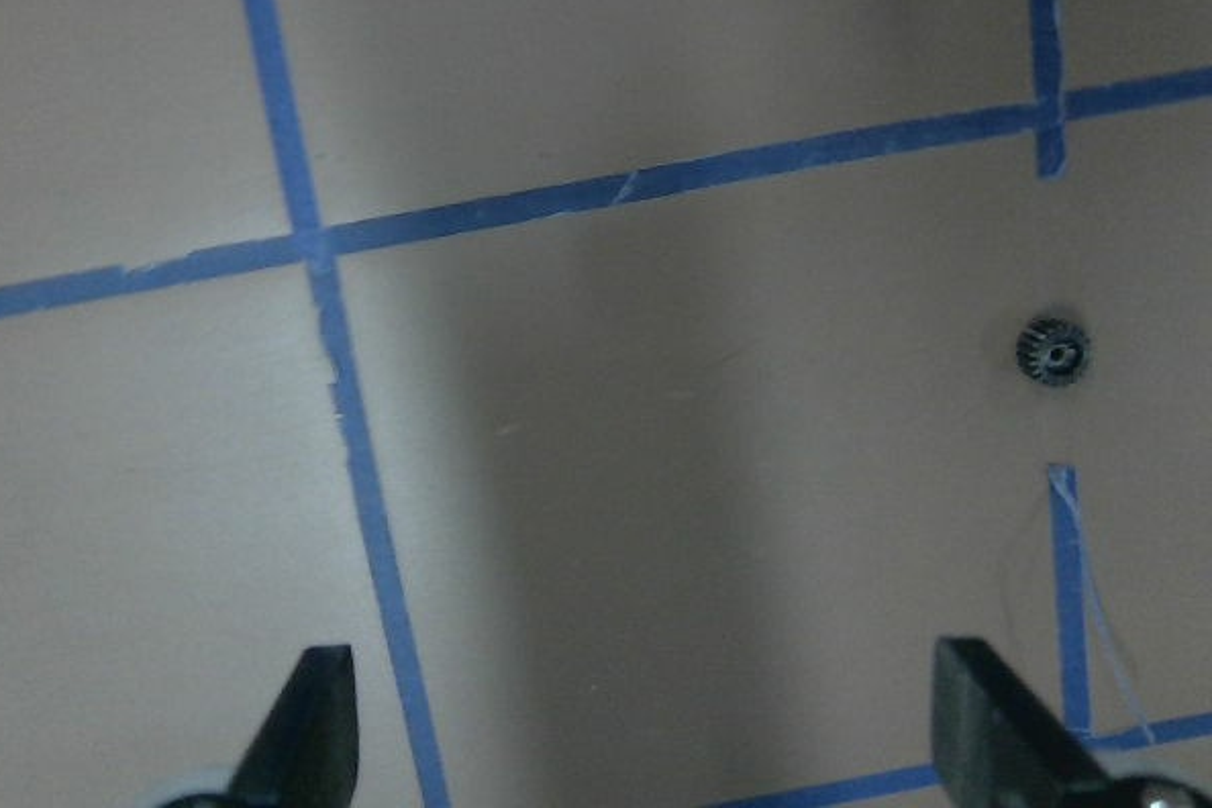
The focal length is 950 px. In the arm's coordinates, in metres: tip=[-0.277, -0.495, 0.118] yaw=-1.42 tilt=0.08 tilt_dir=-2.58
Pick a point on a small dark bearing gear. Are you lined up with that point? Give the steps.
Small dark bearing gear: pixel (1051, 343)
Where the gripper would land: (592, 418)
Gap right in the image ≈ 0.147 m
Gap up in the image ≈ 0.020 m
Image right, in the arm's axes = (cos(yaw), sin(yaw)) = (cos(-1.42), sin(-1.42)) = (0.150, -0.989)
Image up, in the arm's axes = (-sin(yaw), cos(yaw)) = (0.989, 0.150)
Move = gap right × image right + gap up × image up = 0.147 × (0.150, -0.989) + 0.020 × (0.989, 0.150) = (0.042, -0.142) m
New position = tip + move = (-0.277, -0.495) + (0.042, -0.142) = (-0.235, -0.637) m
Length of the move = √(0.042² + (-0.142)²) = 0.148 m
Lined up (within 0.02 m)? 0.148 ≥ 0.02, so no
